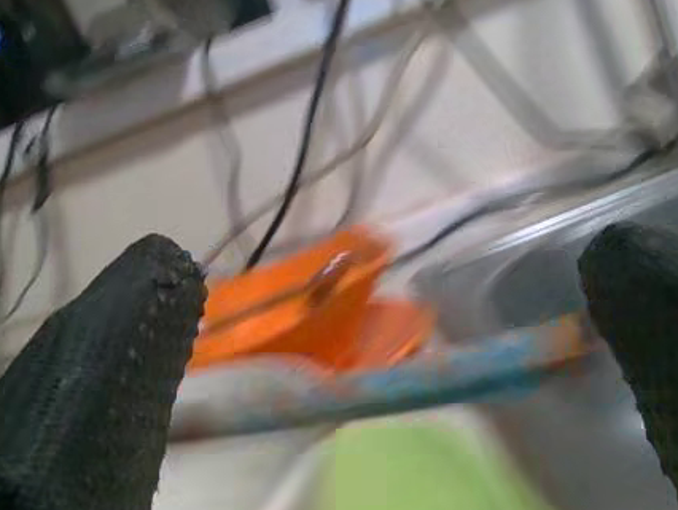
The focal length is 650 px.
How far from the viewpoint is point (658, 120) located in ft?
1.769

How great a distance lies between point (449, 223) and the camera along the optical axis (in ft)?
1.941

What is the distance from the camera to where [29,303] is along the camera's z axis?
2.036 feet

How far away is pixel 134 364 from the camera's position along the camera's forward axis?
0.251 ft

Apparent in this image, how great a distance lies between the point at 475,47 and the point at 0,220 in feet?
1.530

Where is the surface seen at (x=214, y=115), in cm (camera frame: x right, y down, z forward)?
(-11.3, -12.6, 57.9)

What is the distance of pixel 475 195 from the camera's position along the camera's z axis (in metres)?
0.597

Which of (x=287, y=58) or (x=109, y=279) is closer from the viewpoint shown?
(x=109, y=279)

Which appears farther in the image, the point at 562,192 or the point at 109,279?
the point at 562,192

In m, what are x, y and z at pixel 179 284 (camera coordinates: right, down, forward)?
(-0.023, 0.004, 0.095)

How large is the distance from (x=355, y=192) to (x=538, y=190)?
0.549 ft

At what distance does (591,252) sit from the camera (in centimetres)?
10.3

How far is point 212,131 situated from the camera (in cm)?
58.3

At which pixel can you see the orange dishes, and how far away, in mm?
(304, 305), 321 mm

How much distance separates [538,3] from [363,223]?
0.253m

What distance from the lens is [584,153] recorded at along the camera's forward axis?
58.2 cm

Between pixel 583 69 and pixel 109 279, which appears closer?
pixel 109 279

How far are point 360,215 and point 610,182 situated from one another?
225 mm
